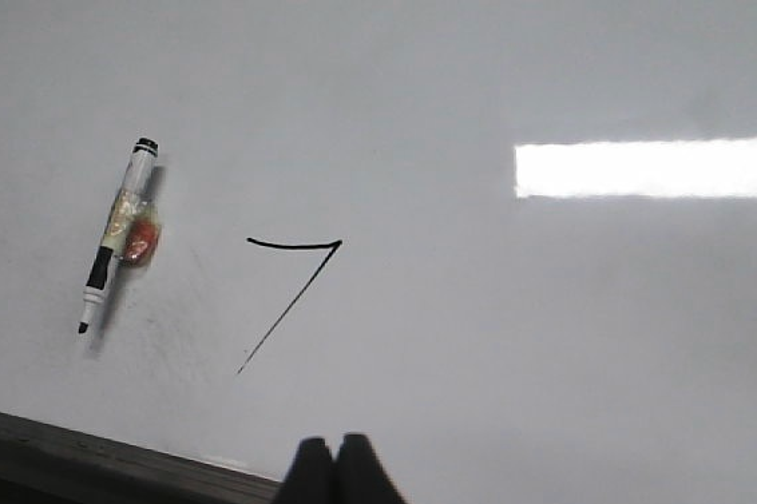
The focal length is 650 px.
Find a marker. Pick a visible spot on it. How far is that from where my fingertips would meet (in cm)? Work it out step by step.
Where the fingertips would meet: pixel (338, 484), depth ≈ 11.7 cm
Marker: pixel (125, 207), depth ≈ 43.4 cm
Forward = object depth − fingertip depth = 43.4 − 11.7 = 31.7 cm
Right of the fingertips ≈ -13.9 cm
Down from the fingertips ≈ -9.7 cm
Straight-line distance = √(forward² + right² + down²) = √(31.7² + (-13.9)² + (-9.7)²) = 35.9 cm
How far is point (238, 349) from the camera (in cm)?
39.8
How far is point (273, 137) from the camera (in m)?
0.43
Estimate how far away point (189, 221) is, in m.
0.44
